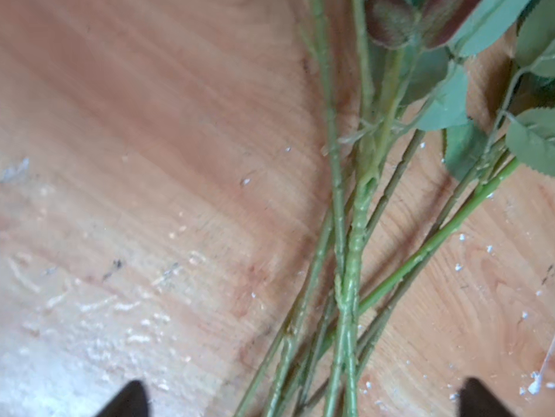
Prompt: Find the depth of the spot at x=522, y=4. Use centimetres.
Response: 15.4 centimetres from the camera.

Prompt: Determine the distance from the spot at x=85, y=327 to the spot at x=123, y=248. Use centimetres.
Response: Roughly 3.2 centimetres.

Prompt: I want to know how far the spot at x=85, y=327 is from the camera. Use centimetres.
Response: Around 16.7 centimetres.

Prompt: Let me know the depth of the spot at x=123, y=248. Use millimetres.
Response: 167 millimetres from the camera.

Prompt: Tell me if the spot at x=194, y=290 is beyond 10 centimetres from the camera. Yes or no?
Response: Yes

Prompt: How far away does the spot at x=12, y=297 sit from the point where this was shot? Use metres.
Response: Roughly 0.156 metres.

